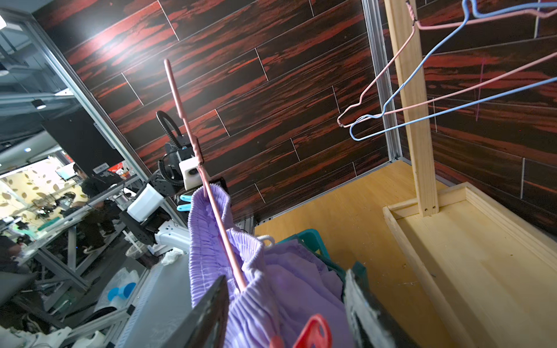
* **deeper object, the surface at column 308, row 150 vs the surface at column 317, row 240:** the surface at column 308, row 150
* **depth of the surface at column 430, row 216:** 0.562m
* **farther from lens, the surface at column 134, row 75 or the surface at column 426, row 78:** the surface at column 134, row 75
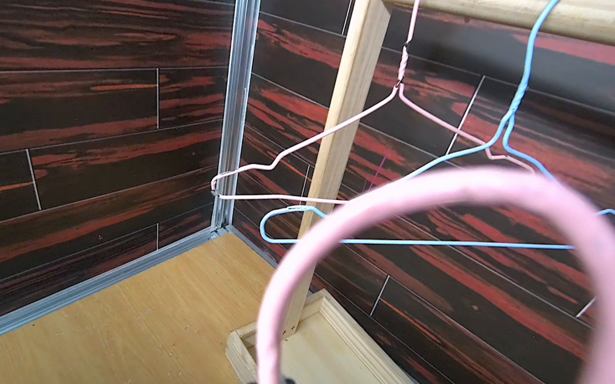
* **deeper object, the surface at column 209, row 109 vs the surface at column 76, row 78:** the surface at column 209, row 109
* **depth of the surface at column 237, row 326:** 0.618m
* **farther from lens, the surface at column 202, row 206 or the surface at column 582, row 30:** the surface at column 202, row 206
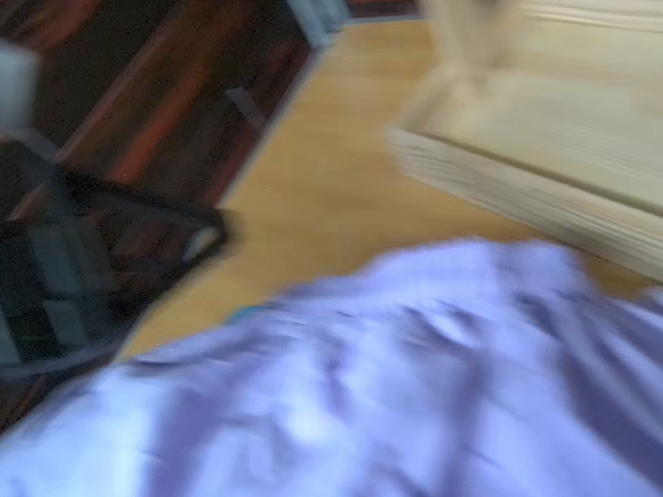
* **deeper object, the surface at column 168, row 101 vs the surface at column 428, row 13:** the surface at column 168, row 101
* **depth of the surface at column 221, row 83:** 0.750m
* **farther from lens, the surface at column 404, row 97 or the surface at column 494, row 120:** the surface at column 404, row 97
